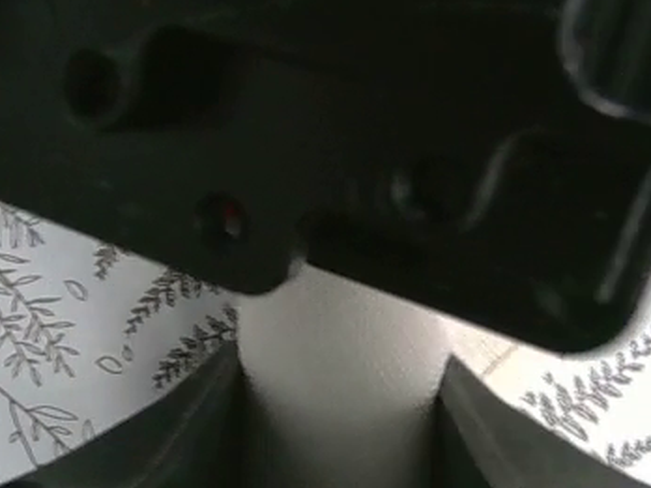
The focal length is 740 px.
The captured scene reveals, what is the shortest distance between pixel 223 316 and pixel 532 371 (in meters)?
0.07

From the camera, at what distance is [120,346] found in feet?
0.49

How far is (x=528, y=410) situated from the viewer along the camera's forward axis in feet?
0.53

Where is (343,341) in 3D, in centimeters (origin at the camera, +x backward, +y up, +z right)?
(-11.9, -1.6, 0.3)

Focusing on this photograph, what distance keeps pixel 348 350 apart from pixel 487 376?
53 mm

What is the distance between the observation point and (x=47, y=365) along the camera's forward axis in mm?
150

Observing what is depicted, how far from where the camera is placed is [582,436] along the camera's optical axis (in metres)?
0.16

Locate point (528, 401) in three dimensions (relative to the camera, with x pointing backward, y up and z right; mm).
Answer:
(-161, -35, 45)

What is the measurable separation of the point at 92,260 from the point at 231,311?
2.9 centimetres

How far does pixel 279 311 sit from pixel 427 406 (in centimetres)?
2.8

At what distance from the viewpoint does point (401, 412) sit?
120 millimetres

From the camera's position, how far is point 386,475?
0.12m

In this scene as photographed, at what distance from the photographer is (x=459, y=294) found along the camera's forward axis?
0.06m

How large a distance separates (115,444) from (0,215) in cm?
7.3

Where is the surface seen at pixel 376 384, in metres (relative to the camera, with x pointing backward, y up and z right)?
(-0.120, -0.023, 0.008)

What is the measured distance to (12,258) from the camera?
0.15 metres

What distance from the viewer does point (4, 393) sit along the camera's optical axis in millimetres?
150
